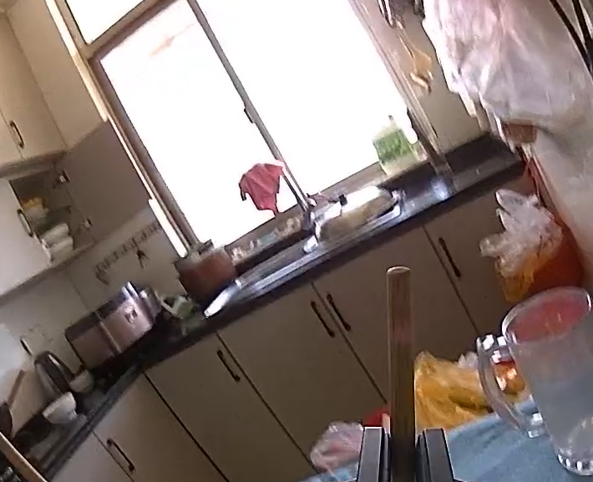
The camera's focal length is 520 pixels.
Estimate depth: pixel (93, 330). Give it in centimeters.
about 172.0 cm
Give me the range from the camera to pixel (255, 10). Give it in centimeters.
about 199.1 cm
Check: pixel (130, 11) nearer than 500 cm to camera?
yes
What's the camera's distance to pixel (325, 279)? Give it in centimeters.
about 151.8 cm
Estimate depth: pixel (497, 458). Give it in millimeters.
about 455 mm
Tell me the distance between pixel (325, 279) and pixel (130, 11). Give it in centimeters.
about 156.9 cm
